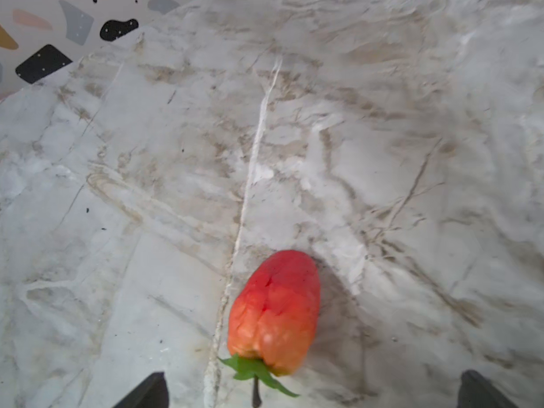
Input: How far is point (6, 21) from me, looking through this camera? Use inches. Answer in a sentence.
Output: Looking through the camera, point (6, 21) is about 15.3 inches away.
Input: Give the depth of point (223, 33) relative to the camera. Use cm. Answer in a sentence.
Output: The estimated depth of point (223, 33) from the camera is 34.8 centimetres.
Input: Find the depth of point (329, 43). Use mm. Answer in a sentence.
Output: The distance from the camera to point (329, 43) is 309 millimetres.
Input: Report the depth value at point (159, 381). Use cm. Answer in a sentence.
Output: From the viewpoint of this photo, point (159, 381) is 9.3 centimetres away.
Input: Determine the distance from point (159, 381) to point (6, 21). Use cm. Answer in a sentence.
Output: The actual distance between point (159, 381) and point (6, 21) is close to 46.1 centimetres.
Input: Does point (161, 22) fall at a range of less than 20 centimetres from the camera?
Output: no
